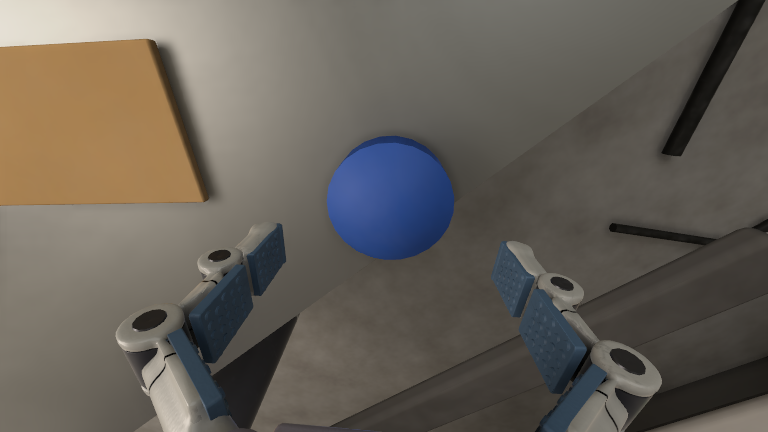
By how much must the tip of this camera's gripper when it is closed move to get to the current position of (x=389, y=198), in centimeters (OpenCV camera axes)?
(0.1, -2.9, 4.4)

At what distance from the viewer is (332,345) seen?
1.430m

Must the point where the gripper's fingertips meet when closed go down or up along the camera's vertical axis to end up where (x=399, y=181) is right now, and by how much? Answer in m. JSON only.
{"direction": "up", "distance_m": 0.040}

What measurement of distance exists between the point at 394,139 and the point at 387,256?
0.090 meters

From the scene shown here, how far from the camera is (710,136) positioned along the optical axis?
2.951 feet

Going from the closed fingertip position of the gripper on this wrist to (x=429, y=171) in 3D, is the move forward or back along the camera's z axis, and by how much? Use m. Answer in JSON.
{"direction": "forward", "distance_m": 0.048}

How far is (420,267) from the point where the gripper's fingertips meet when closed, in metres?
1.078

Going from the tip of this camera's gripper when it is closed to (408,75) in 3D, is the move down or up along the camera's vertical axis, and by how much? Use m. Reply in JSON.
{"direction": "up", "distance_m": 0.116}

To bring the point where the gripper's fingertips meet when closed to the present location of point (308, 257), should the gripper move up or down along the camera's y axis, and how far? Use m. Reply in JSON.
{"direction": "down", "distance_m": 0.023}

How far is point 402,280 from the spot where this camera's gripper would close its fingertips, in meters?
1.119

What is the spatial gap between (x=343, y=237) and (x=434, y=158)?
9.2 centimetres

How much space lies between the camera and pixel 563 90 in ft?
0.628

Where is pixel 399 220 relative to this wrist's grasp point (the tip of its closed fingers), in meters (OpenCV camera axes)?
(0.008, -0.014, 0.049)

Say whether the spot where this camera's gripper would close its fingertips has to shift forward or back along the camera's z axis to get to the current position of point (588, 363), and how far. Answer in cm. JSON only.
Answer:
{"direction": "back", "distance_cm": 5.9}

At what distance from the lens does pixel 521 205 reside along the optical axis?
1.038 meters

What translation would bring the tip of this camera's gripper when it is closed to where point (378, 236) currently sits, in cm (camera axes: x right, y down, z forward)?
(-0.7, -0.2, 5.8)

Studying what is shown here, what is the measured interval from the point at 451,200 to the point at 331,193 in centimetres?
8.8

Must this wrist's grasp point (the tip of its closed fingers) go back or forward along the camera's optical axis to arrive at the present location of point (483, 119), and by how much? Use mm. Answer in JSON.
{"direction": "forward", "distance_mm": 63}

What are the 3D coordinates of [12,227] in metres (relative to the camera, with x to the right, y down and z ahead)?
(-0.362, 0.011, 0.267)

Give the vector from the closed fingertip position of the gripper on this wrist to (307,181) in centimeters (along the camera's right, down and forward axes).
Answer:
(-6.7, -4.6, 9.2)
